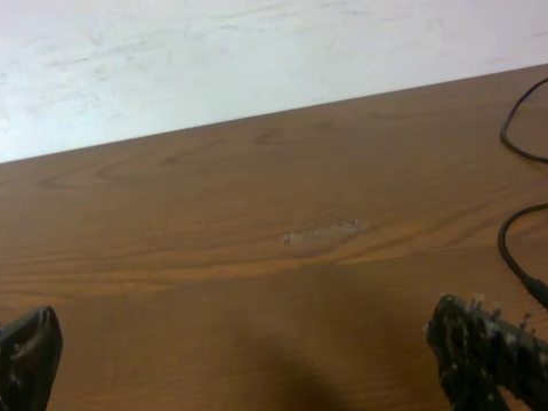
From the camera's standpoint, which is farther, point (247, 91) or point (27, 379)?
point (247, 91)

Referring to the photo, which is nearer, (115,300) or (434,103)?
(115,300)

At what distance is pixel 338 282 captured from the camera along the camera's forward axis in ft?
1.03

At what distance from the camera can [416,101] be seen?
0.57 meters

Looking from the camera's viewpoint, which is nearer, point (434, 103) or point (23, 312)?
point (23, 312)

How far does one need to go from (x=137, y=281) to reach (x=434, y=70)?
0.53 meters

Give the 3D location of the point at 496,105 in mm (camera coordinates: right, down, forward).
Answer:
(294, -134, 524)

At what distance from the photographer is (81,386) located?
26.3 cm

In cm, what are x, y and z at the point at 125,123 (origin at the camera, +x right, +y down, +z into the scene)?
(-24.8, -13.6, 59.3)

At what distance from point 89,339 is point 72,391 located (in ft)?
0.14

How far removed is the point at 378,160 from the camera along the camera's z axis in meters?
0.46

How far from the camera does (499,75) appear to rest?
595 millimetres

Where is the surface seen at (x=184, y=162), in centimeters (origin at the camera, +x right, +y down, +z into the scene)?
(-12.9, -6.1, 51.9)

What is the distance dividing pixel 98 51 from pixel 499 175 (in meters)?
0.54

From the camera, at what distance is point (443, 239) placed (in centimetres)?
34.1

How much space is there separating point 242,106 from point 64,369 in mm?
447

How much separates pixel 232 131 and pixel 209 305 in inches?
13.05

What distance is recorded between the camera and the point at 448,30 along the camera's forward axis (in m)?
0.56

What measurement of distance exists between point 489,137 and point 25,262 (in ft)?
1.82

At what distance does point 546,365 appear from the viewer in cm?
6.9

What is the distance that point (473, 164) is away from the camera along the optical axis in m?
0.42

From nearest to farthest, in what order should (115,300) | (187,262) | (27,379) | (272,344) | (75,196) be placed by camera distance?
(27,379) < (272,344) < (115,300) < (187,262) < (75,196)

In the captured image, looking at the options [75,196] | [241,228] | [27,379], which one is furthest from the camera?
[75,196]
